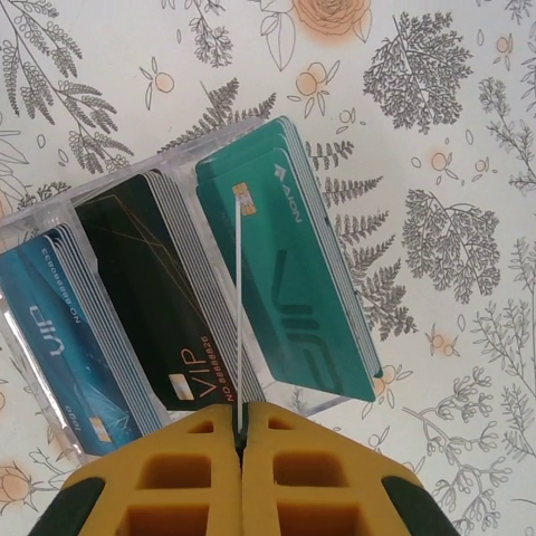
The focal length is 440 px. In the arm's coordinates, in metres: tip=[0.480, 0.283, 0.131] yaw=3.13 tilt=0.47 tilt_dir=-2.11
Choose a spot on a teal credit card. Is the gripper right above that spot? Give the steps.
Teal credit card: pixel (300, 313)
Spot straight below the gripper: (198, 359)
Offset right in the image ≈ 0.033 m
Offset up in the image ≈ 0.016 m
Image right, in the arm's axes = (cos(yaw), sin(yaw)) = (cos(3.13), sin(3.13)) = (-1.000, 0.012)
Image up, in the arm's axes = (-sin(yaw), cos(yaw)) = (-0.012, -1.000)
Move = offset right × image right + offset up × image up = 0.033 × (-1.000, 0.012) + 0.016 × (-0.012, -1.000) = (-0.033, -0.016) m
Goal = tip + move = (0.480, 0.283) + (-0.033, -0.016) = (0.447, 0.267) m
Distance to move = √((-0.033)² + (-0.016)²) = 0.037 m
Lined up (within 0.02 m)? 0.037 ≥ 0.02, so no
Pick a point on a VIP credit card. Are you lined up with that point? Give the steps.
VIP credit card: pixel (142, 273)
Spot straight below the gripper: (198, 359)
Offset right in the image ≈ -0.017 m
Offset up in the image ≈ 0.030 m
Image right, in the arm's axes = (cos(yaw), sin(yaw)) = (cos(3.13), sin(3.13)) = (-1.000, 0.012)
Image up, in the arm's axes = (-sin(yaw), cos(yaw)) = (-0.012, -1.000)
Move = offset right × image right + offset up × image up = -0.017 × (-1.000, 0.012) + 0.030 × (-0.012, -1.000) = (0.017, -0.030) m
Goal = tip + move = (0.480, 0.283) + (0.017, -0.030) = (0.497, 0.253) m
Distance to move = √(0.017² + (-0.030)²) = 0.034 m
Lined up (within 0.02 m)? 0.034 ≥ 0.02, so no
